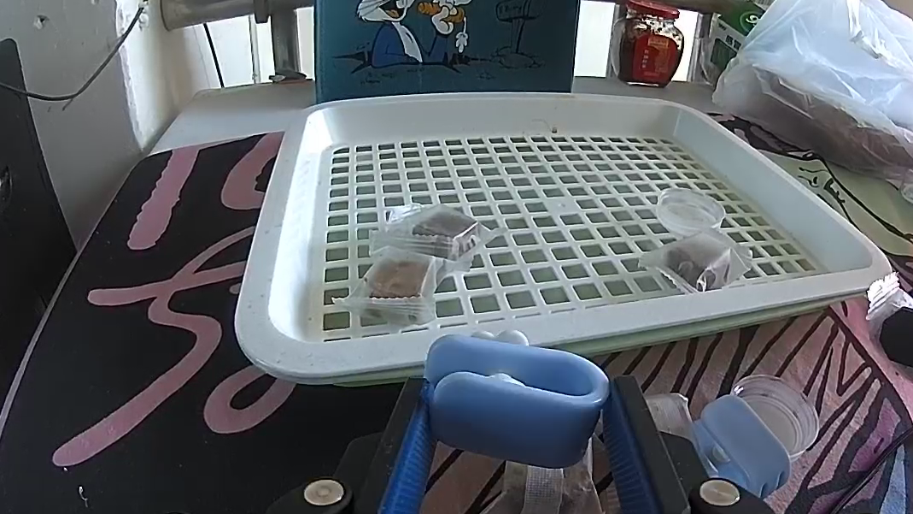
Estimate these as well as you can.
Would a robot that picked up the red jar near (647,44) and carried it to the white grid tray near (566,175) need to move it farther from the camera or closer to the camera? Closer.
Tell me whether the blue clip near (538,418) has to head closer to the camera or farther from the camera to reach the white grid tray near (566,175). Farther.
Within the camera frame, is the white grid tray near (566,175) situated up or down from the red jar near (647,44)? Down.
